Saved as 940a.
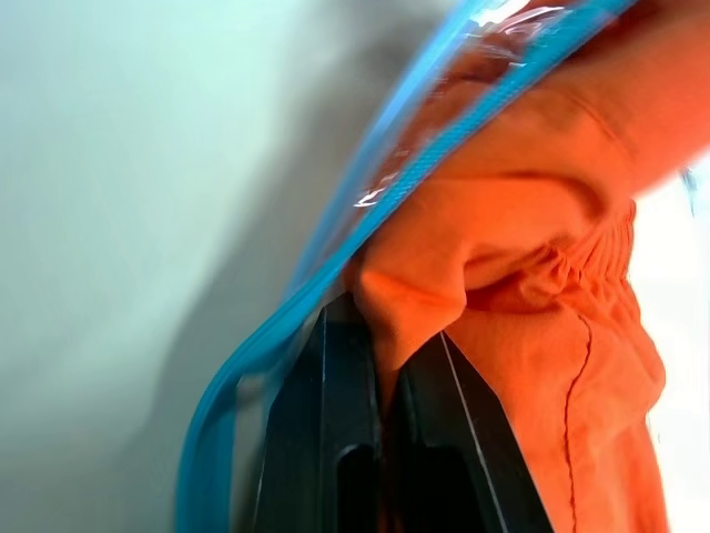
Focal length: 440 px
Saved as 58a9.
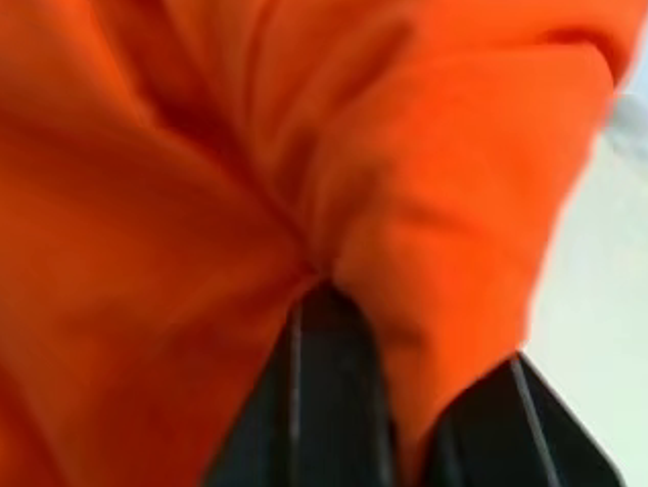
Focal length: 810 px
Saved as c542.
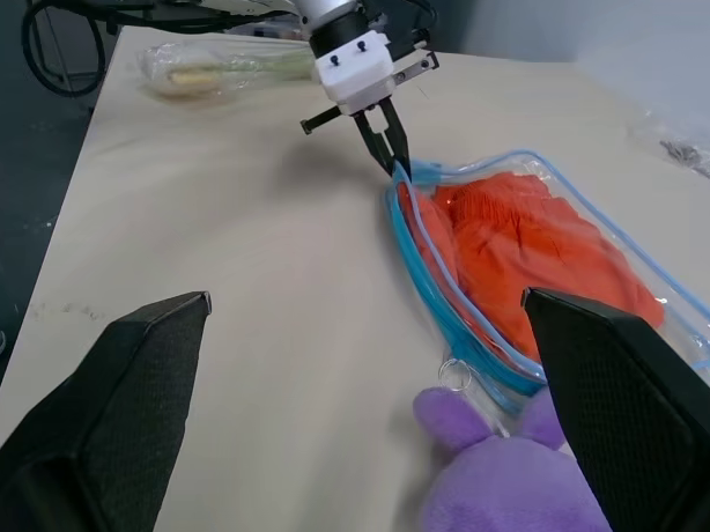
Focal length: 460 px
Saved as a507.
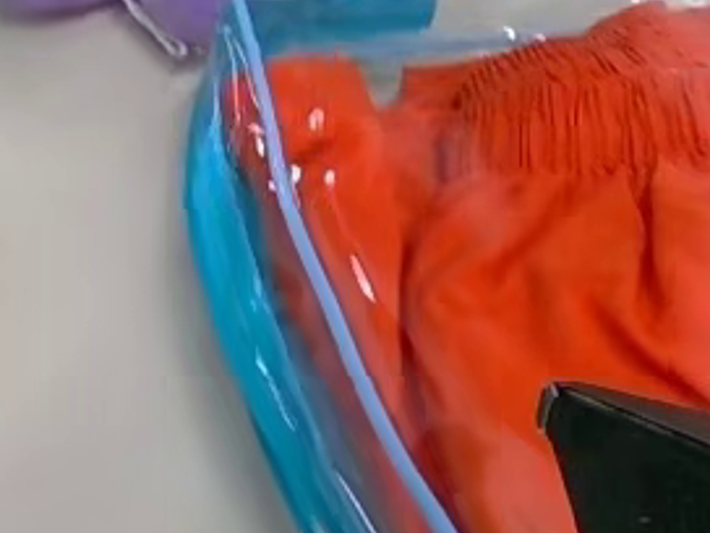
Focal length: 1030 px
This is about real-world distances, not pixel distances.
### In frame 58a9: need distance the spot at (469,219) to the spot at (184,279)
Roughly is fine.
Around 48 mm

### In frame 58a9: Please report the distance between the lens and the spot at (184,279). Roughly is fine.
Around 107 mm

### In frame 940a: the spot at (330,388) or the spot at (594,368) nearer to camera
The spot at (330,388)

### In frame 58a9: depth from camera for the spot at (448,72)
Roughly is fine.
Around 80 mm

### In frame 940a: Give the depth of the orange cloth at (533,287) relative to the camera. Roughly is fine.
Around 94 mm

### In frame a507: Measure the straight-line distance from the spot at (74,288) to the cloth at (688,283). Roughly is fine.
Around 138 mm

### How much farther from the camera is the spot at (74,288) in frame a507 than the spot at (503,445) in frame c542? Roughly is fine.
48 mm

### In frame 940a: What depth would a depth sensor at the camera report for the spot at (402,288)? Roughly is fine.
Around 69 mm

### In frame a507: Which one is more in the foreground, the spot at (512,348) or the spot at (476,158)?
The spot at (512,348)

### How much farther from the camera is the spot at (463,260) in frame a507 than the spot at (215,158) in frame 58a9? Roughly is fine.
124 mm

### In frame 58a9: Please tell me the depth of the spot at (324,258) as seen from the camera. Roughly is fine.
Around 84 mm

